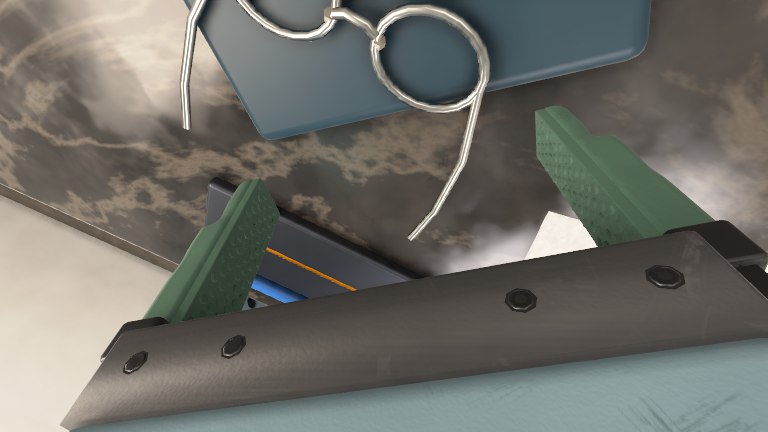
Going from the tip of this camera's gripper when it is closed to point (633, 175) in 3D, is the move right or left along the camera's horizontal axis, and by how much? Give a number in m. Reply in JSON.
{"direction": "right", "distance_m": 0.058}

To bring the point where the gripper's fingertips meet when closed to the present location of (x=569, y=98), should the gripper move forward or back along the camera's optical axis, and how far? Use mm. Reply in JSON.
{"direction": "forward", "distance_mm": 40}

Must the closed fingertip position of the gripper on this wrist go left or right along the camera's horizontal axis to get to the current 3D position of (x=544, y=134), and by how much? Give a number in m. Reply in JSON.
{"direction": "right", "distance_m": 0.051}

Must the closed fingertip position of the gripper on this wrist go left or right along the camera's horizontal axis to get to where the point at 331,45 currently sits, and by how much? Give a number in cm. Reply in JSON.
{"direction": "left", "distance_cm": 3.0}

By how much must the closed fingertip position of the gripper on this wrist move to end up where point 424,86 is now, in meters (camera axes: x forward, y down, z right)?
(0.026, -0.042, 0.015)

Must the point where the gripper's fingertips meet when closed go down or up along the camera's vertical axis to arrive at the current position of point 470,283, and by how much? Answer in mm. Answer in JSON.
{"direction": "down", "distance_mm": 32}

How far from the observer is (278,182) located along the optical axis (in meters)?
0.279

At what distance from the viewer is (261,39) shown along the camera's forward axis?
18.1 cm

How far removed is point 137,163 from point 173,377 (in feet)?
0.983

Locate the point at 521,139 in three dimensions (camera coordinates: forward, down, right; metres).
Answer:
(0.212, -0.044, 0.079)

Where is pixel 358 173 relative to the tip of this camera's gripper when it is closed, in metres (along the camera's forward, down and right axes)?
(0.104, -0.009, -0.022)

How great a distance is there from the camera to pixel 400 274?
0.298m

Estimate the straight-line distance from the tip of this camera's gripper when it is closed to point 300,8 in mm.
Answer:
87

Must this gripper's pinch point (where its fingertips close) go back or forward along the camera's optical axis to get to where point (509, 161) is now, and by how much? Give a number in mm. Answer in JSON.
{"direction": "forward", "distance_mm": 71}

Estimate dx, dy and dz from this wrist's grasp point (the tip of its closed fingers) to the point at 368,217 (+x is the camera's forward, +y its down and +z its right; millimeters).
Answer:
(129, 21, -16)

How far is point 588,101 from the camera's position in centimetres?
19.0

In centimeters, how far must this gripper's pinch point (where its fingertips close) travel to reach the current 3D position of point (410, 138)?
8.3

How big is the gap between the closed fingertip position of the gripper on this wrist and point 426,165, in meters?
0.091

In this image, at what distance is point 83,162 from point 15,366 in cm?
171.5

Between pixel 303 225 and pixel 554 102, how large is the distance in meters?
0.193
